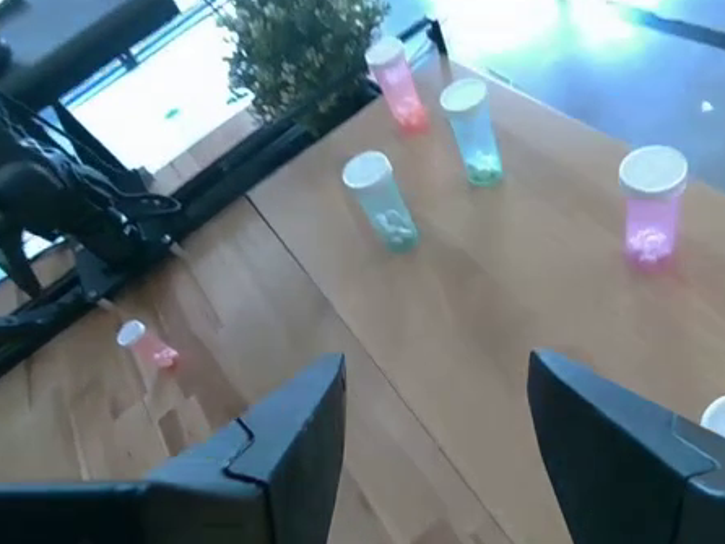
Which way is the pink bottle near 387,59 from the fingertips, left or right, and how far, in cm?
left by 1.7
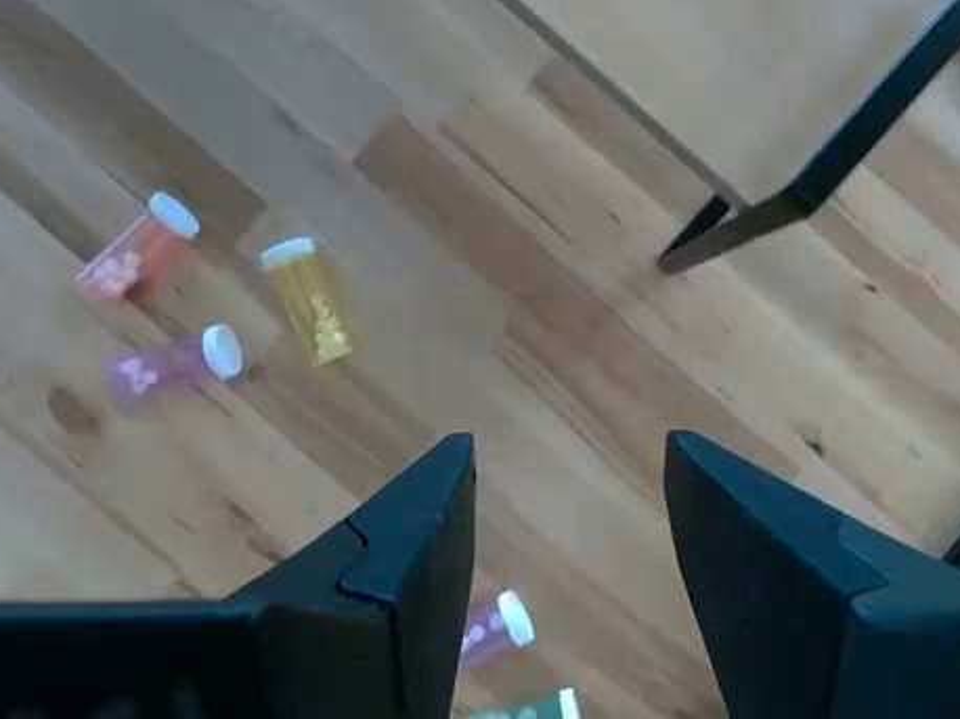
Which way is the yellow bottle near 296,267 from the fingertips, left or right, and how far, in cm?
left by 12.8
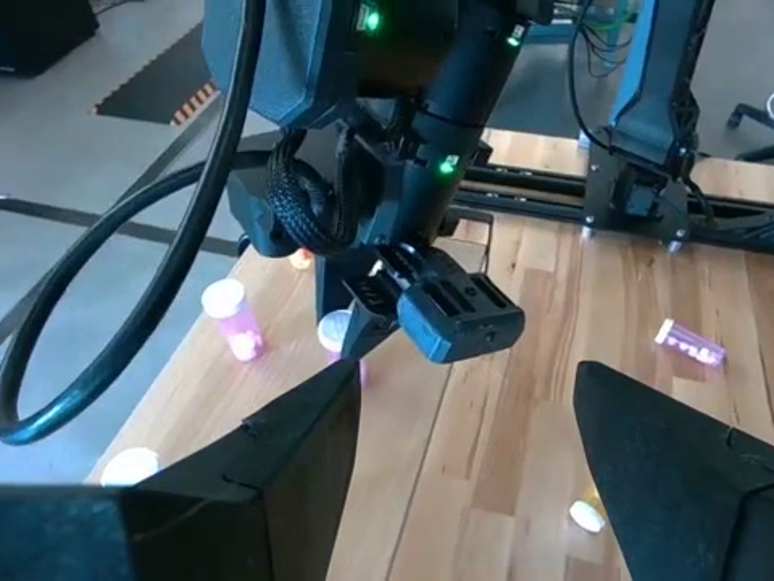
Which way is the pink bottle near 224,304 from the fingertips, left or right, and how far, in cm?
left by 14.2
